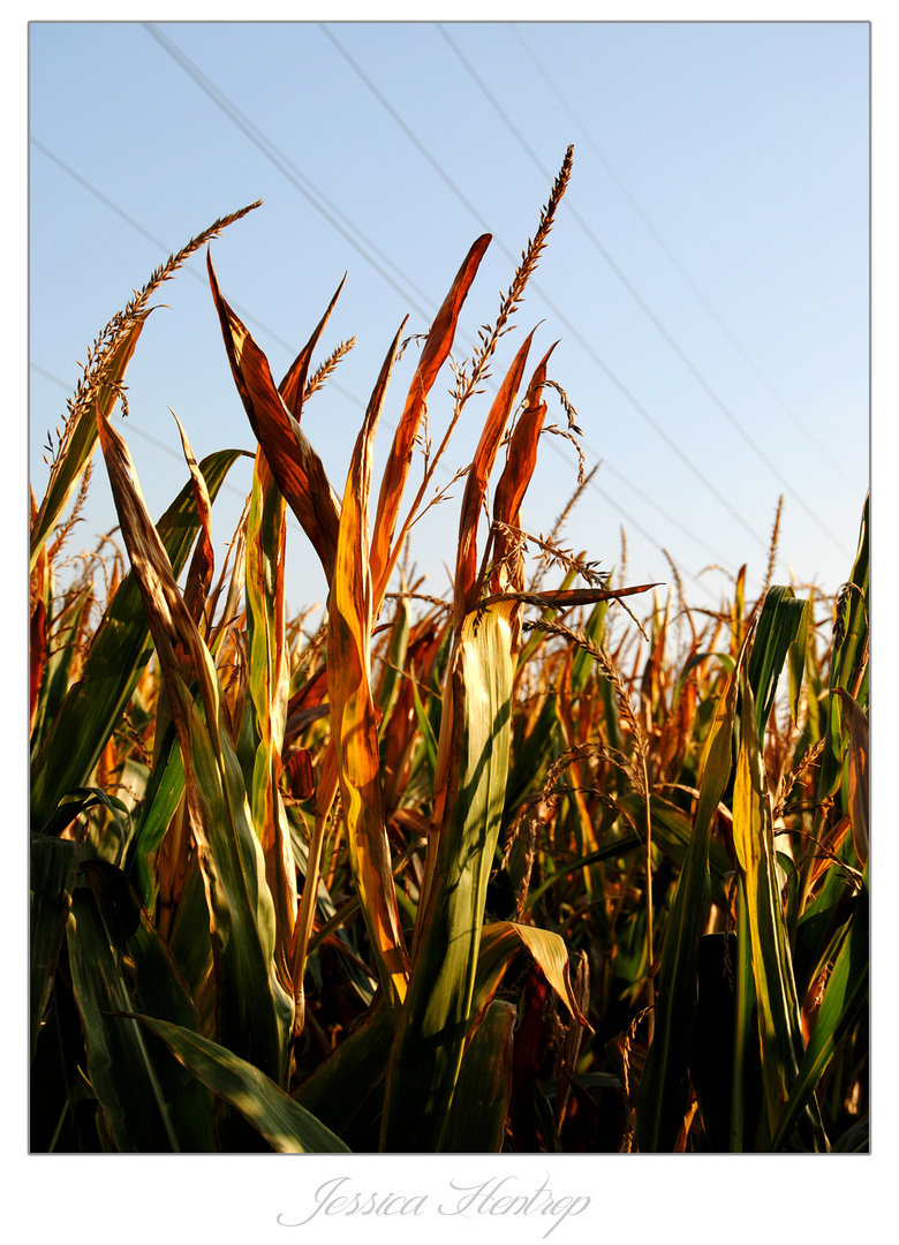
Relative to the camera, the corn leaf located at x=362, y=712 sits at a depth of 88.3 centimetres.
